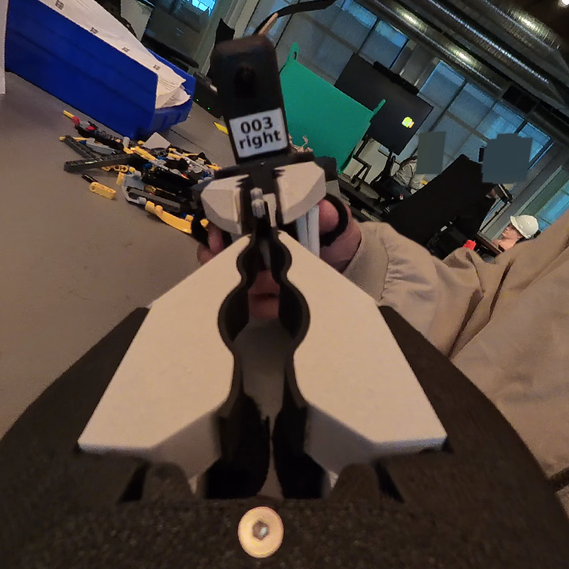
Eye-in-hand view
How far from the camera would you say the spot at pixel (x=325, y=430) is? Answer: From the lens, the spot at pixel (x=325, y=430) is about 0.070 meters away.
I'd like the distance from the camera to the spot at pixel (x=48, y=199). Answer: The photo places the spot at pixel (x=48, y=199) at a depth of 0.312 meters.
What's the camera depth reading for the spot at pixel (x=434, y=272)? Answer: In camera coordinates, the spot at pixel (x=434, y=272) has a depth of 0.384 meters.
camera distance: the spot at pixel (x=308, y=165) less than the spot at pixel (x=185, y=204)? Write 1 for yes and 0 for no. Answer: 1
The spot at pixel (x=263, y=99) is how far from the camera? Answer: From the viewpoint of this photo, the spot at pixel (x=263, y=99) is 0.261 meters away.
